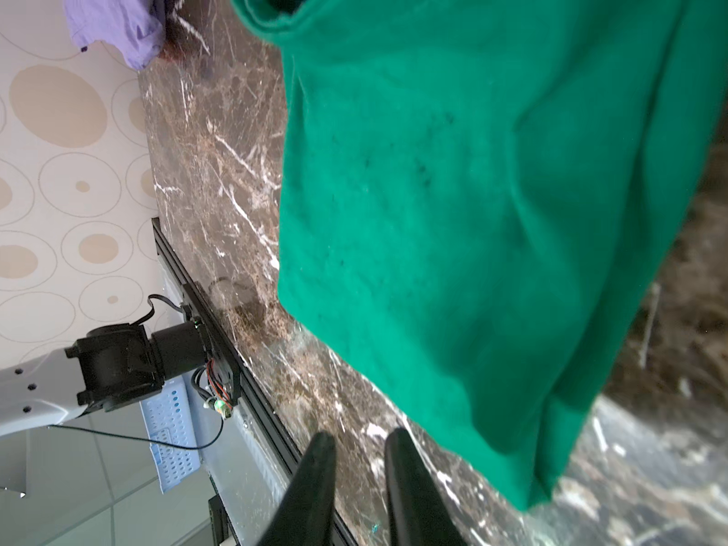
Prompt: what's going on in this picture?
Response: a green cloth is spread on a brown marbled surface, with a purple cloth near the edge, part of a robot arm on the left and dark gripper fingers at the bottom.

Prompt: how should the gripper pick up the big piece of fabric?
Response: pinch it by an edge or corner and lift gently

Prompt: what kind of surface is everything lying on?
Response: a shiny brown marbled surface

Prompt: Find the depth of the green cloth near column 491, row 236. In cm, please.
Response: Approx. 9.1 cm.

